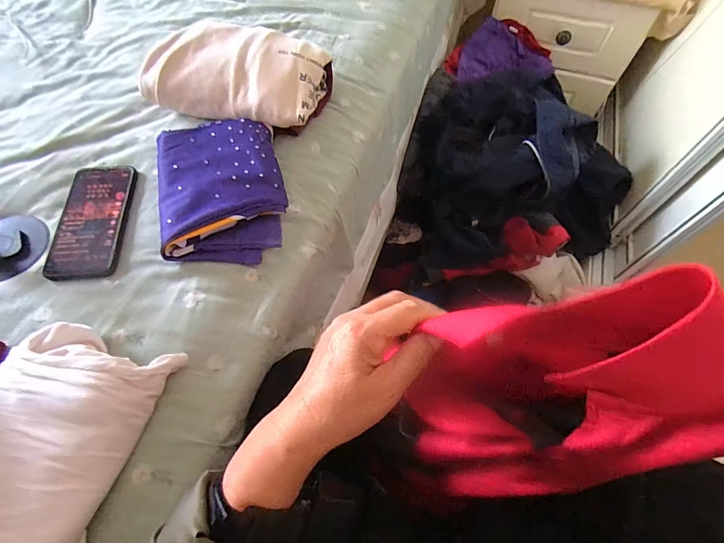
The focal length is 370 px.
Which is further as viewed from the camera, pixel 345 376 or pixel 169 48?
pixel 169 48

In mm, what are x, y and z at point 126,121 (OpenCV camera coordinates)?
(-359, -229, 560)

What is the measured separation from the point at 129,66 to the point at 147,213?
348mm

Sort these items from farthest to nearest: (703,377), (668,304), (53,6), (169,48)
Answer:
(53,6)
(169,48)
(703,377)
(668,304)

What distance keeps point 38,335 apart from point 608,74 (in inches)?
51.59

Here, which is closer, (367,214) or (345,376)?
(345,376)

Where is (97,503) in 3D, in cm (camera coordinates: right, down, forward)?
(-22.2, 19.4, 30.7)

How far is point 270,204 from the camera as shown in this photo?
0.47m

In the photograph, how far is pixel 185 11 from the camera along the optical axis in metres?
0.70

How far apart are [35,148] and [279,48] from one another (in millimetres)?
384

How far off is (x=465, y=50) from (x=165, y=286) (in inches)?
37.27

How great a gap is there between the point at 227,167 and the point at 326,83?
0.23m

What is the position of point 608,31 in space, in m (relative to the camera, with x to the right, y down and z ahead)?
(0.611, -0.595, 0.903)

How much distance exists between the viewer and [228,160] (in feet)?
1.57

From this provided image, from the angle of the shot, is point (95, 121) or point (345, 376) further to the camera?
point (95, 121)

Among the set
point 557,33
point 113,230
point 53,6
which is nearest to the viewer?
point 113,230

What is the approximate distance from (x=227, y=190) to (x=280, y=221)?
0.07 metres

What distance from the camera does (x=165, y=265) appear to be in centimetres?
43.4

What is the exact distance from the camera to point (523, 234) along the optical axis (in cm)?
79.3

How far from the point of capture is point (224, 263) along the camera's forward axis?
1.450 feet

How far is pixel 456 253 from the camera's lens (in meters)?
0.84

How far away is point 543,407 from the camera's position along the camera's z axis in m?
0.31

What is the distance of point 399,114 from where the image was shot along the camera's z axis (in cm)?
70.6
